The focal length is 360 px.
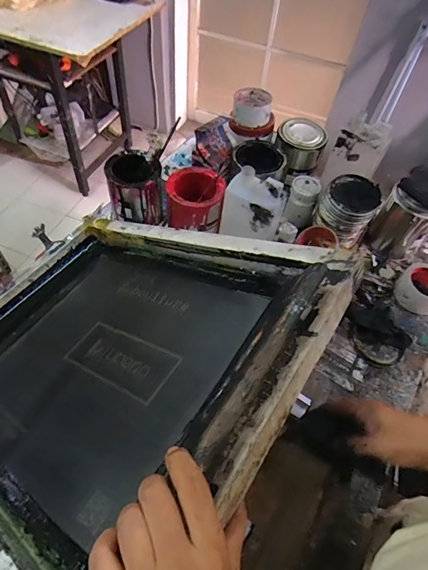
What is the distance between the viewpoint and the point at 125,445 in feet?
1.277

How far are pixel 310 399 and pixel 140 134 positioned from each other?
2.212m

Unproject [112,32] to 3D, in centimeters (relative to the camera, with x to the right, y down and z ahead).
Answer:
(-43.0, -106.7, 153.7)

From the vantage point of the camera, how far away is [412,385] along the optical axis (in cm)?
67.1

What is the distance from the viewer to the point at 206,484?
0.251m

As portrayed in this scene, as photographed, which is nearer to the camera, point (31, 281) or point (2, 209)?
point (31, 281)

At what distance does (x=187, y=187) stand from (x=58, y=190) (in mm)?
1578

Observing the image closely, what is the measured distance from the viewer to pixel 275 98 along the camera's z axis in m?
2.274

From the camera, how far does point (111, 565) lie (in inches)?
8.92

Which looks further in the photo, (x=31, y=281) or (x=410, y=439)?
(x=31, y=281)

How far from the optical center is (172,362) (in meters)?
0.450

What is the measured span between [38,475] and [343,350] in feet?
1.758

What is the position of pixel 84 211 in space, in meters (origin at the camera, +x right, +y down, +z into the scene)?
(-0.716, -0.404, 2.012)

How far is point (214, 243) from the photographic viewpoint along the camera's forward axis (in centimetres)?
53.3

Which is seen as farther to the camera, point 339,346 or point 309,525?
point 339,346

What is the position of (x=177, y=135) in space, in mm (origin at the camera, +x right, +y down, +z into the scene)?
(-258, -1043, 2545)

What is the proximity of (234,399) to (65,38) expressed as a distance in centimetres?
177.2

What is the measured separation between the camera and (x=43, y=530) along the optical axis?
350mm

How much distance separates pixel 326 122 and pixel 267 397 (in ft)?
7.706

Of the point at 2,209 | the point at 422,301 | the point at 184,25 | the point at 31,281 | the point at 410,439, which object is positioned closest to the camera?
the point at 410,439

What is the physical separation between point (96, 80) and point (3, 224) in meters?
1.079

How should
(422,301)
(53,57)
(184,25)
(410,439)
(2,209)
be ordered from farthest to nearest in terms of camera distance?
(184,25), (2,209), (53,57), (422,301), (410,439)

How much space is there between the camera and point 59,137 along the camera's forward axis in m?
1.871
